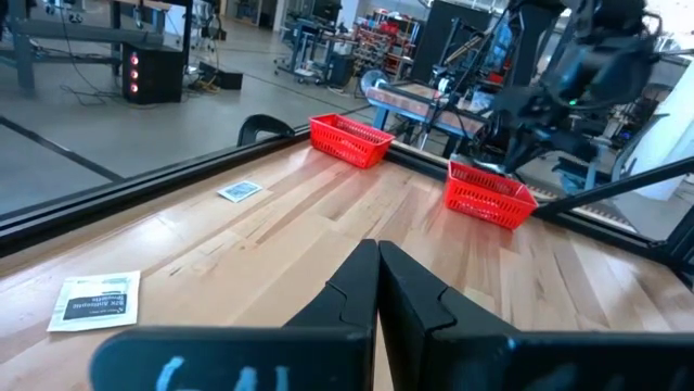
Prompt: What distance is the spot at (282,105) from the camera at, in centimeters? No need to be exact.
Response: 410 centimeters

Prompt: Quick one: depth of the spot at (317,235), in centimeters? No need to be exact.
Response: 43 centimeters

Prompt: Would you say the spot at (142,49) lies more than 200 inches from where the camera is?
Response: no

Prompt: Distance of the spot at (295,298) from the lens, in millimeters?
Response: 327 millimeters

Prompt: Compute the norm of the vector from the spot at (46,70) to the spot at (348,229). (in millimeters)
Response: 4388 millimeters

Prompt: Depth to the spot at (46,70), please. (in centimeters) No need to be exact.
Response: 341 centimeters

